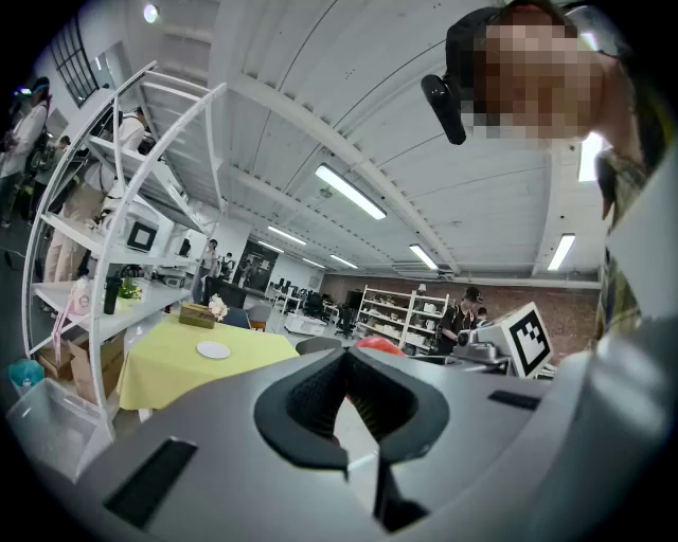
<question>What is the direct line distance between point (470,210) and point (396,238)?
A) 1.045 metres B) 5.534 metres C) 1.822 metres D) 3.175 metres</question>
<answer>C) 1.822 metres</answer>
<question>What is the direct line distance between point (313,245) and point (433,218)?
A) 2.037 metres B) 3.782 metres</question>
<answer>B) 3.782 metres</answer>
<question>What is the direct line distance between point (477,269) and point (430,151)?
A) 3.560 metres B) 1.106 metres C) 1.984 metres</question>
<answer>A) 3.560 metres</answer>
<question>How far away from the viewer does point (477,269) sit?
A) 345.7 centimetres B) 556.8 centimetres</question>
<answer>A) 345.7 centimetres</answer>
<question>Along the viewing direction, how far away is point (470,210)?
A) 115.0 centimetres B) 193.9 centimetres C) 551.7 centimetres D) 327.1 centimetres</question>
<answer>B) 193.9 centimetres</answer>
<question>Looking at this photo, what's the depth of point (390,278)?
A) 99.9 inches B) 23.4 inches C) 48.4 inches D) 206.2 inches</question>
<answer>D) 206.2 inches</answer>
